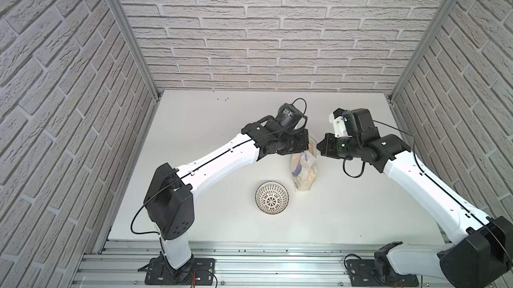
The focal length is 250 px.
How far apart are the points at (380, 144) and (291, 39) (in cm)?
62.2
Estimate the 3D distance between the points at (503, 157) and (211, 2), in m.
1.03
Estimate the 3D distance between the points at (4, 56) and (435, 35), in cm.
130.6
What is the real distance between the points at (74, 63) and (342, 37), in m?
0.94
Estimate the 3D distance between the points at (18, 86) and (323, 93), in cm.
108.9
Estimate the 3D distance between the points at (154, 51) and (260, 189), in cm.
74.0
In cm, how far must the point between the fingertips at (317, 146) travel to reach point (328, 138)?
11.1
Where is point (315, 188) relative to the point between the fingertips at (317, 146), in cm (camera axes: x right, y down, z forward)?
1.3, 16.7, 10.6
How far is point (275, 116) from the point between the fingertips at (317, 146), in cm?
23.6
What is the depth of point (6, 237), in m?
0.54
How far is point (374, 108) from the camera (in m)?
1.20
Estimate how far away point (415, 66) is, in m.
1.10
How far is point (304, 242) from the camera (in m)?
0.81
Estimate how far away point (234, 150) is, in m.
0.54
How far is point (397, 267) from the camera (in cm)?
62.3
